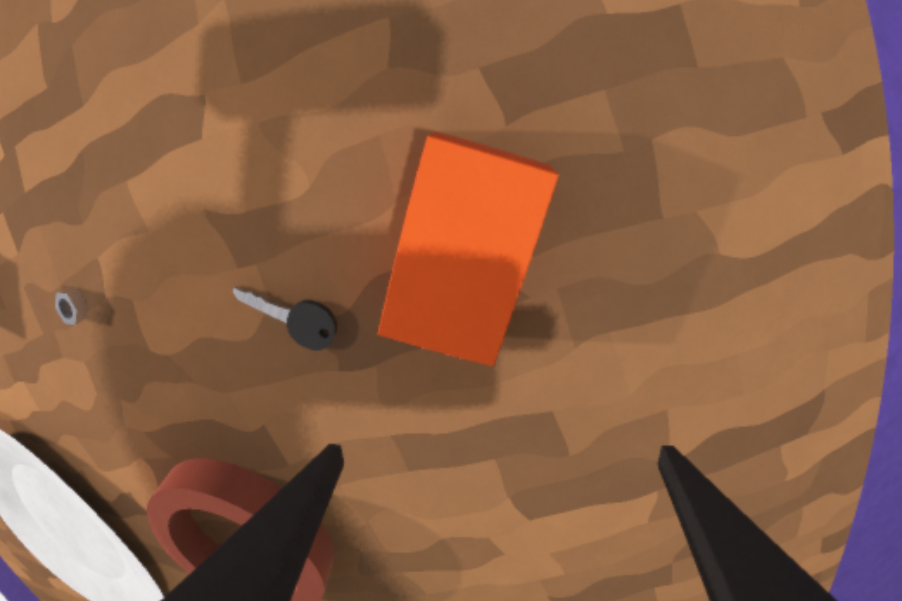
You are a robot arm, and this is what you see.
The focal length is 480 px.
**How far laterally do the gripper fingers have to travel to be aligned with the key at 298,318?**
0.076 meters left

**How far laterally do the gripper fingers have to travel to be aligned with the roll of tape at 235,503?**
0.120 meters left

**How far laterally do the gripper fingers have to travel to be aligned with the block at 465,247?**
0.011 meters left

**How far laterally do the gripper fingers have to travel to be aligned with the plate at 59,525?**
0.350 meters left

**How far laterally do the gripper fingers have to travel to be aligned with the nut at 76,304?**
0.198 meters left

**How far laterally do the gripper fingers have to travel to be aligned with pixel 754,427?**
0.117 meters right

